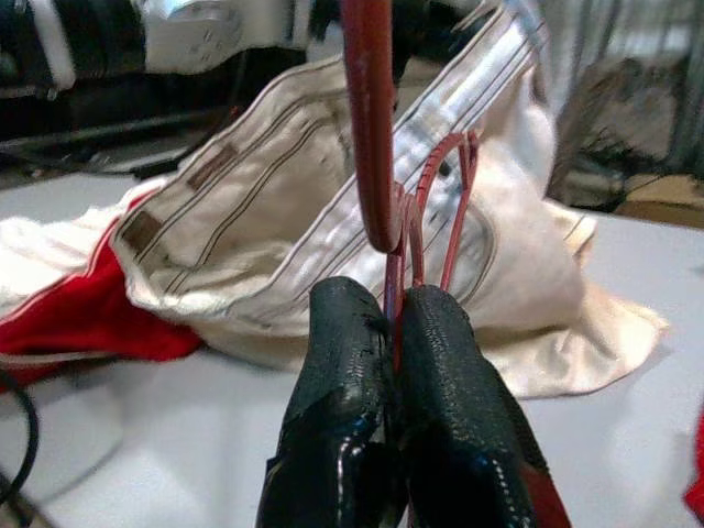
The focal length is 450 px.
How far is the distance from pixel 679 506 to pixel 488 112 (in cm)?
25.5

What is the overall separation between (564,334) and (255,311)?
0.857ft

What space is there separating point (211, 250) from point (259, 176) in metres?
0.073

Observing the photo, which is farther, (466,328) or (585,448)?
(585,448)

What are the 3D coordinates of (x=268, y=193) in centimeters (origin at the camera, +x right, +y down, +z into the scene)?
(-6.5, -5.4, 35.4)

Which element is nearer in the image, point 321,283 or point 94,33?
point 321,283

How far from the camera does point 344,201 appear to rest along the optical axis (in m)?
0.264

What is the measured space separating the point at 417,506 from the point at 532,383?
0.320 m

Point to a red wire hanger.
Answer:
(367, 111)

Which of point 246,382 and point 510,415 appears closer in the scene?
point 510,415

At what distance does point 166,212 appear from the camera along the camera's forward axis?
0.338 m

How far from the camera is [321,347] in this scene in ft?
0.233

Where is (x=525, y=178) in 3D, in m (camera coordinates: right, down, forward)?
(0.123, -0.059, 0.319)

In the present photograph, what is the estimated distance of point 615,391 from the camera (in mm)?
344

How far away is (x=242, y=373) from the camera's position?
35.5 centimetres

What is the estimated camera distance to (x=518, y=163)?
1.058ft

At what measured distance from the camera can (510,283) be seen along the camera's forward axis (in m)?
0.317

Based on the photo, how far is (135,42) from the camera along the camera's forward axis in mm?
259
